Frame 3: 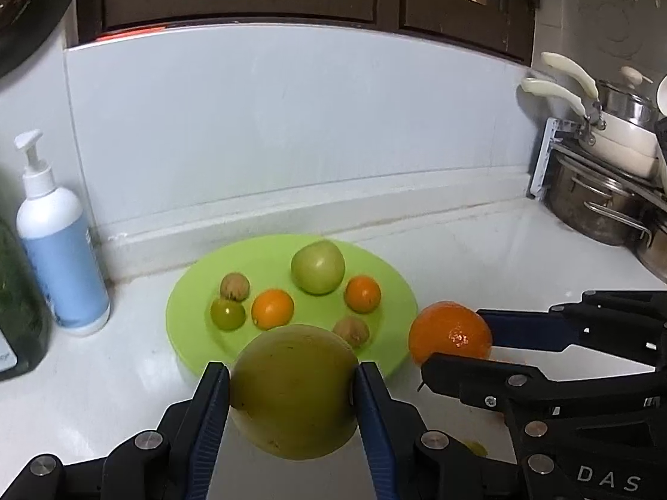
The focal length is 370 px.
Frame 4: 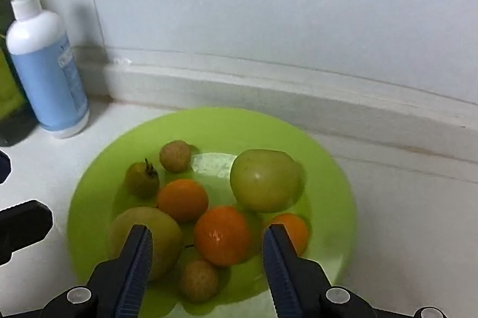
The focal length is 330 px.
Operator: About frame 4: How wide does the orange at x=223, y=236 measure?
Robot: The orange at x=223, y=236 is roughly 1.5 inches across.
